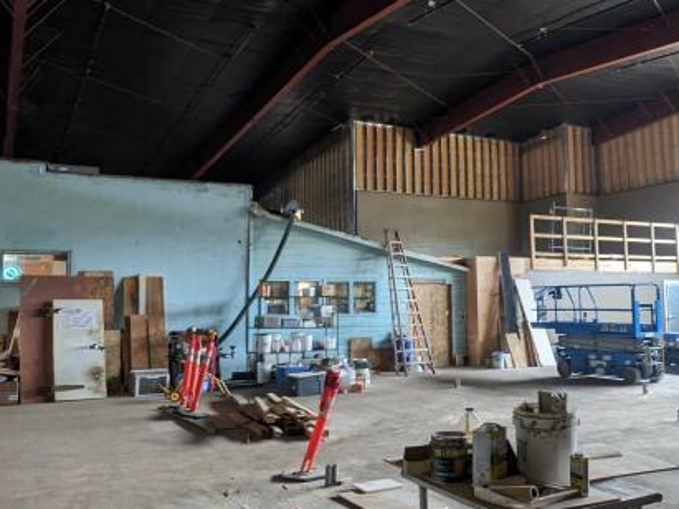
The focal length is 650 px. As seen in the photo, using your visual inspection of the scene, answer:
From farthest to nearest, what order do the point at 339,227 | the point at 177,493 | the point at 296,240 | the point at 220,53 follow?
the point at 339,227
the point at 296,240
the point at 220,53
the point at 177,493

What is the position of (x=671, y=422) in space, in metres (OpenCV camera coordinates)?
(3.86, 1.93, 7.26)

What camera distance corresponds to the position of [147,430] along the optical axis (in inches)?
309

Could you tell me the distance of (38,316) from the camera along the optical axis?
1068 cm

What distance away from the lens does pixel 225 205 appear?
12777mm

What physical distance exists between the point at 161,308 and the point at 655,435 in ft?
28.4

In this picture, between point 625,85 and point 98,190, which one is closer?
point 98,190

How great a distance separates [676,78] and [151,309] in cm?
1271

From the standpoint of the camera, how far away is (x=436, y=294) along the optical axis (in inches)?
573

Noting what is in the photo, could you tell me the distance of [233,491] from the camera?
5.17 m

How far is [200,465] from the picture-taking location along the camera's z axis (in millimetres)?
6065

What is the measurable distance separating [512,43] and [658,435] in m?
7.62

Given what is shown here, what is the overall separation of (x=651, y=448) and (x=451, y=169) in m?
12.0

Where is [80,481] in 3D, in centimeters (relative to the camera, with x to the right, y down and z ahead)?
(-209, 184, 559)

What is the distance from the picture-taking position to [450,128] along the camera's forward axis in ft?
51.1

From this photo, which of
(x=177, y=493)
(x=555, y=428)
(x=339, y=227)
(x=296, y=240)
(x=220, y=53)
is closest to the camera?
(x=555, y=428)

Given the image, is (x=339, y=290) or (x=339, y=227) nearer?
(x=339, y=290)

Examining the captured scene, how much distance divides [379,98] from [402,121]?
6.42ft

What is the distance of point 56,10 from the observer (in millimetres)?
9287

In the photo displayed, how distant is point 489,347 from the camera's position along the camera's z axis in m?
14.3

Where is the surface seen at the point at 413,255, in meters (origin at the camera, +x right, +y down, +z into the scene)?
(1.69, 0.00, 14.19)

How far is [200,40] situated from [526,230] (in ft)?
35.8

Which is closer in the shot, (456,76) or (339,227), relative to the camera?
(456,76)
